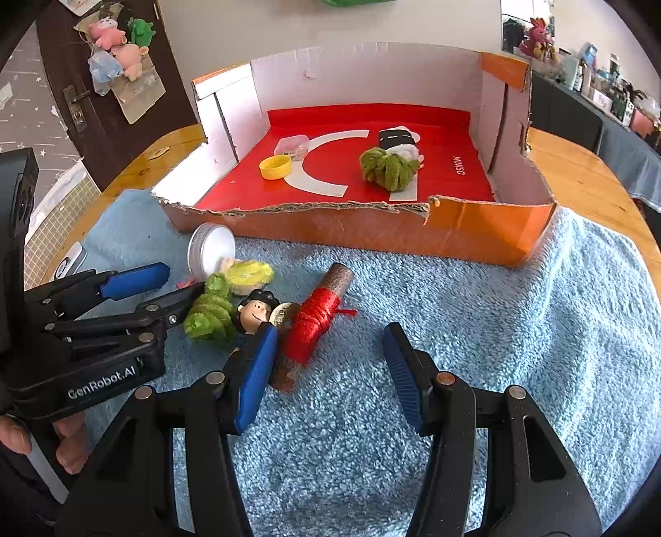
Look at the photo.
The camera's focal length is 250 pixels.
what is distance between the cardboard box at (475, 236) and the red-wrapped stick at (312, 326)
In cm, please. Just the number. 9.3
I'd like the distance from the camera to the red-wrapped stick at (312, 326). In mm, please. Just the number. 118
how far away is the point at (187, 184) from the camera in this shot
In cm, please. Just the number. 20.2
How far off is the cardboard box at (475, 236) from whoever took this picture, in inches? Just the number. 4.5
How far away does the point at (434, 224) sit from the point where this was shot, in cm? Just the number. 10.9
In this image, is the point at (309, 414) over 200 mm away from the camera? No
